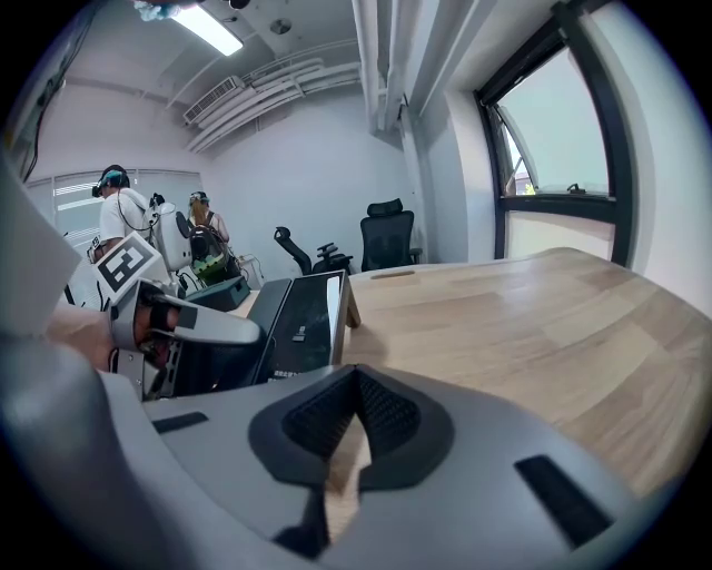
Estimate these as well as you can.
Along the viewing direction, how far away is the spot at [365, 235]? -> 5.0 ft
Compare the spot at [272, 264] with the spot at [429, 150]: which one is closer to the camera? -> the spot at [429, 150]
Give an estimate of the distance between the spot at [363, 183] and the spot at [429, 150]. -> 2.8 ft
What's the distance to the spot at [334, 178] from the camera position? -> 6.3 ft
